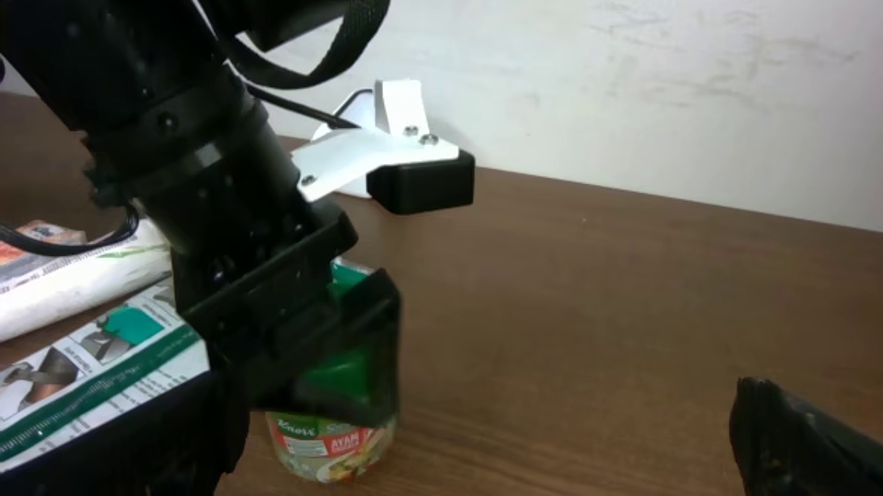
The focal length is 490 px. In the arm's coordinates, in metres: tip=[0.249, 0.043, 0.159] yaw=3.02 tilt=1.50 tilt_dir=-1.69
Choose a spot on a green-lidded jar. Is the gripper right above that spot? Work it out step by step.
Green-lidded jar: at (326, 450)
Where the gripper would land: below the picture
Gap right in the picture ≈ -0.065 m
Gap up in the picture ≈ 0.085 m
Picture right, in the arm's axes = (cos(yaw), sin(yaw)) = (cos(3.02), sin(3.02)) = (-0.993, 0.121)
Picture up, in the arm's axes = (-sin(yaw), cos(yaw)) = (-0.121, -0.993)
Move = gap right × picture right + gap up × picture up = -0.065 × (-0.993, 0.121) + 0.085 × (-0.121, -0.993) = (0.054, -0.092) m
New position = tip + move = (0.249, 0.043) + (0.054, -0.092) = (0.303, -0.049) m
Length of the move = √(0.054² + (-0.092)²) = 0.107 m
Lined up (within 0.02 m)? 0.107 ≥ 0.02, so no
